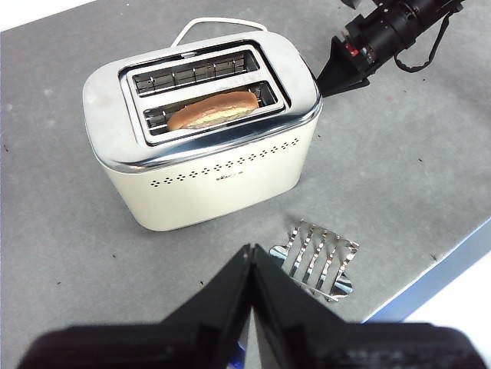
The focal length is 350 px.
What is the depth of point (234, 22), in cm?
70.3
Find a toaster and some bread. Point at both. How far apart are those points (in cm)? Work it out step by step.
Toaster: pixel (182, 177), depth ≈ 35.9 cm
Bread: pixel (220, 108), depth ≈ 35.5 cm
Difference across the image ≈ 8.1 cm
Depth difference = 35.9 - 35.5 = 0.4 cm
Straight-line distance = √(difference across the image² + depth difference²) = √(8.1² + 0.4²) = 8.1 cm
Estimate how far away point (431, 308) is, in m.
0.46
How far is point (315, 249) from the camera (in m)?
0.48
